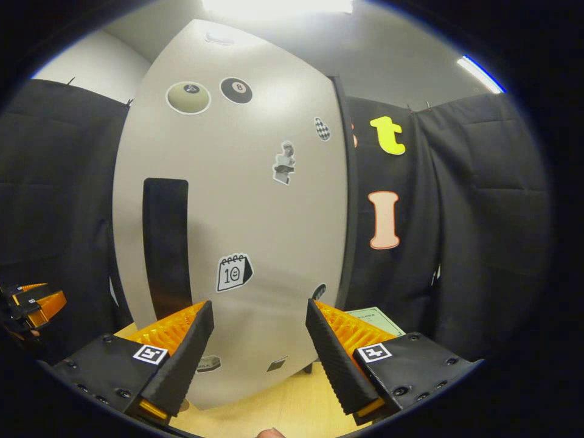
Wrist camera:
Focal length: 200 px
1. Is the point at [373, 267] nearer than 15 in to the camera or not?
no
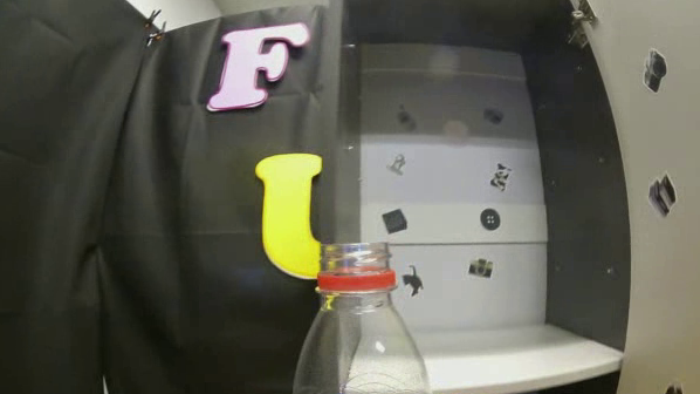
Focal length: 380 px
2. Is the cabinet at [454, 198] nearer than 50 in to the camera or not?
yes
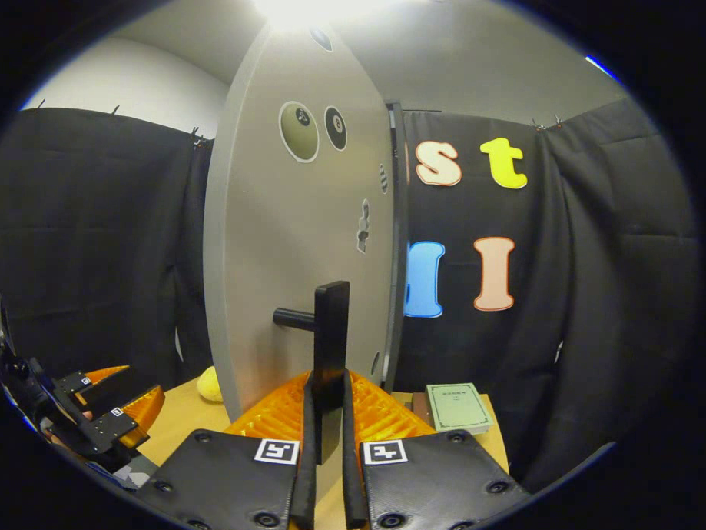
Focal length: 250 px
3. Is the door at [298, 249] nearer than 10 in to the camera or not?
yes
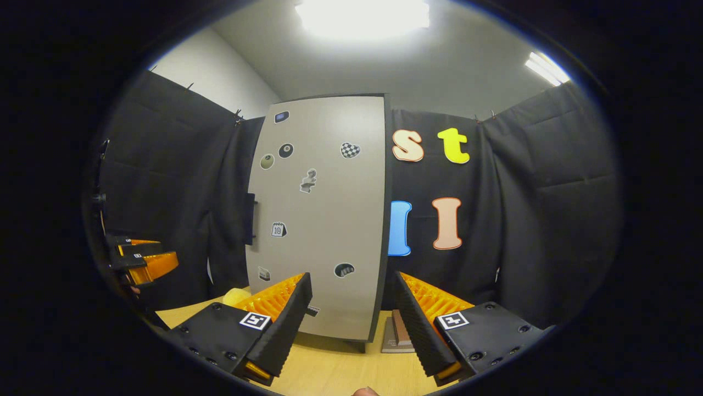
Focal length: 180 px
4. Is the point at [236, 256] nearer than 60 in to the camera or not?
yes
